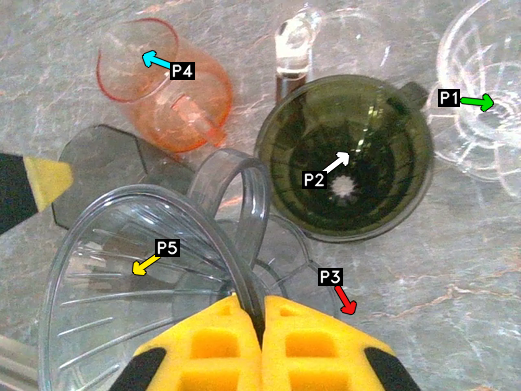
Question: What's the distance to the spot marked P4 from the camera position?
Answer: roughly 12.1 inches

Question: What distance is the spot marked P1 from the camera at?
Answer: roughly 9.8 inches

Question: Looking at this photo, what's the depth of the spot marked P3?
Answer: roughly 9.7 inches

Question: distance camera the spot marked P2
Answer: roughly 9.9 inches

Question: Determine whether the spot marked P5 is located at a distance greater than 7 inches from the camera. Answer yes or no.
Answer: no

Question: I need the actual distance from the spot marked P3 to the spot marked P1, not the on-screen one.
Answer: roughly 7.7 inches

